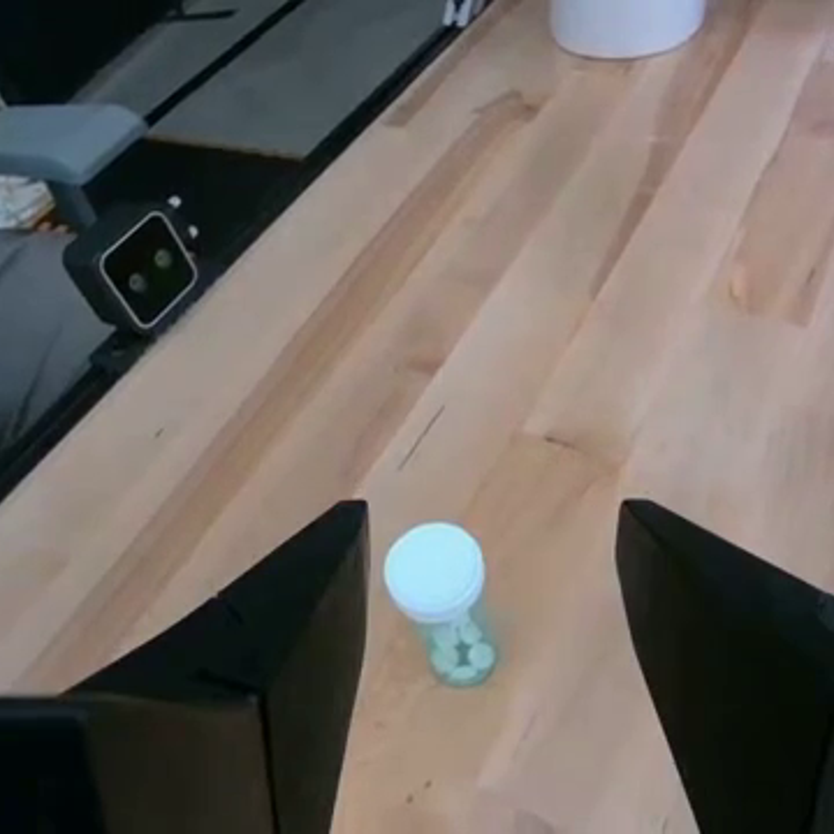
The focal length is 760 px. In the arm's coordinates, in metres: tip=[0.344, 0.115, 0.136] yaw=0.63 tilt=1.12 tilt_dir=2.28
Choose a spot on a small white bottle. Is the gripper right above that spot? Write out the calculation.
Small white bottle: at (436, 566)
Going straight down, the gripper lands at: (557, 822)
Offset right in the image ~ -0.024 m
Offset up in the image ~ 0.047 m
Image right, in the arm's axes = (cos(yaw), sin(yaw)) = (cos(0.63), sin(0.63)) = (0.808, 0.589)
Image up, in the arm's axes = (-sin(yaw), cos(yaw)) = (-0.589, 0.808)
Move = offset right * image right + offset up * image up = -0.024 * (0.808, 0.589) + 0.047 * (-0.589, 0.808) = (-0.047, 0.024) m
Target = tip + move = (0.344, 0.115) + (-0.047, 0.024) = (0.297, 0.139) m
Length of the move = sqrt((-0.047)**2 + 0.024**2) = 0.053 m
Lined up (within 0.02 m)? 0.053 >= 0.02, so no
